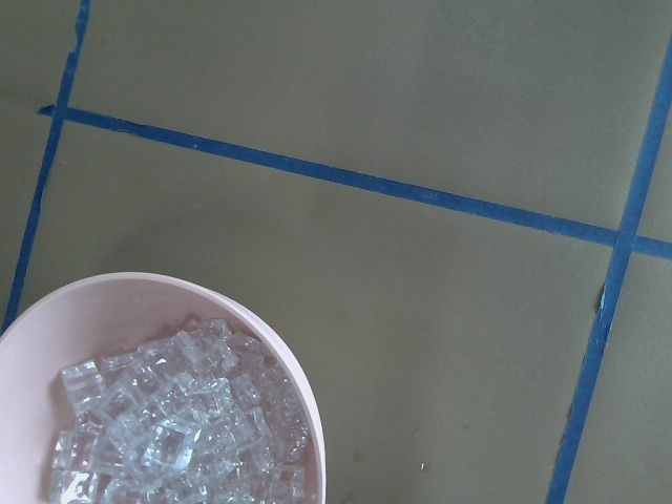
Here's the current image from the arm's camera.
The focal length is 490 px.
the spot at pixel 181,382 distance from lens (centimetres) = 29.1
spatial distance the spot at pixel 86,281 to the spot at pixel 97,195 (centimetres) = 13.2
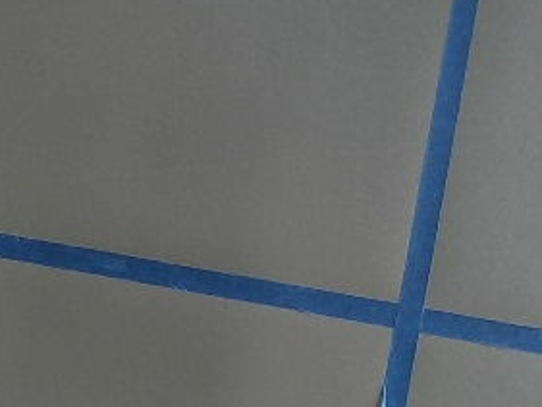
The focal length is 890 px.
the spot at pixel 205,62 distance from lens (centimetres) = 37.0
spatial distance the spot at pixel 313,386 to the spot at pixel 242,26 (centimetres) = 15.0
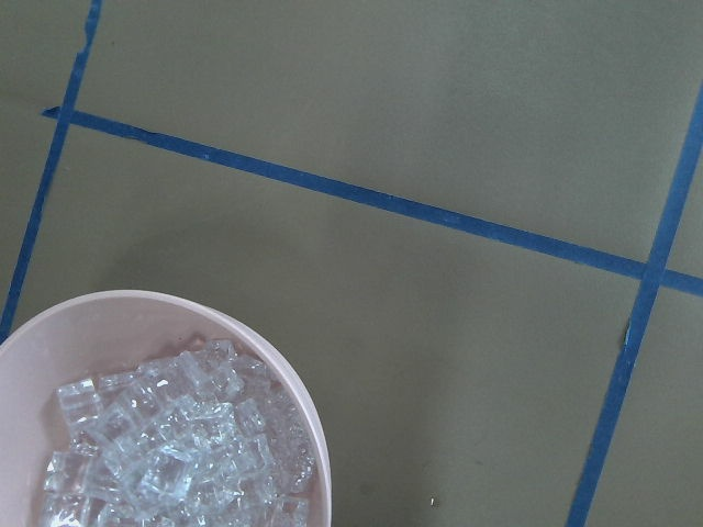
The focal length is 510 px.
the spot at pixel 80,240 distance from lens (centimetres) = 35.9
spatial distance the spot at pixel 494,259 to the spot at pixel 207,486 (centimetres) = 21.3
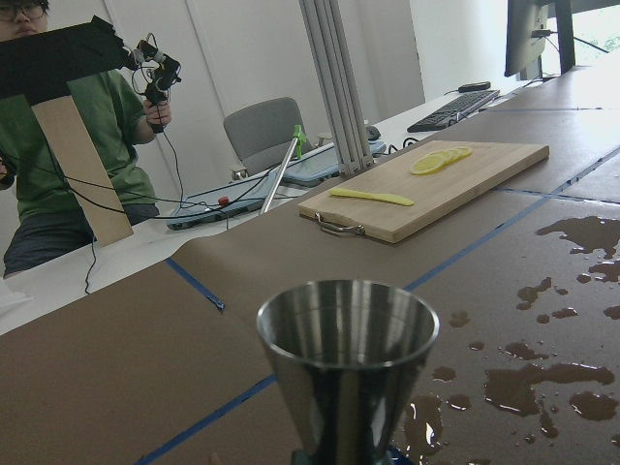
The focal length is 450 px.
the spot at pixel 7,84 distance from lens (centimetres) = 105.2
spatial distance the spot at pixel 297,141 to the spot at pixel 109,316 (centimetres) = 101.1
